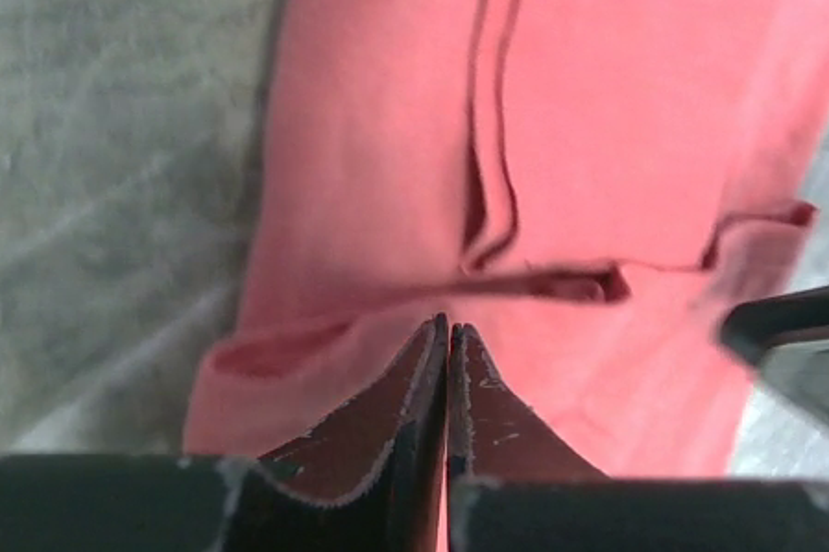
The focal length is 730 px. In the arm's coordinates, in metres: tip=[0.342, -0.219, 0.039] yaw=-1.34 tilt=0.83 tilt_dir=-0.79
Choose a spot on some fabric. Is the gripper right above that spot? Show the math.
Fabric: at (576, 21)
Spot straight below the gripper: (402, 307)
Gap right in the picture ~ 0.050 m
Gap up in the picture ~ 0.056 m
Picture right, in the arm's axes = (cos(yaw), sin(yaw)) = (cos(-1.34), sin(-1.34)) = (0.229, -0.973)
Picture up, in the arm's axes = (-sin(yaw), cos(yaw)) = (0.973, 0.229)
Move = gap right * picture right + gap up * picture up = 0.050 * (0.229, -0.973) + 0.056 * (0.973, 0.229) = (0.066, -0.036) m
New position = tip + move = (0.342, -0.219) + (0.066, -0.036) = (0.408, -0.255) m
Distance to move = sqrt(0.066**2 + (-0.036)**2) = 0.075 m
Lined up (within 0.02 m)? 0.075 >= 0.02, so no
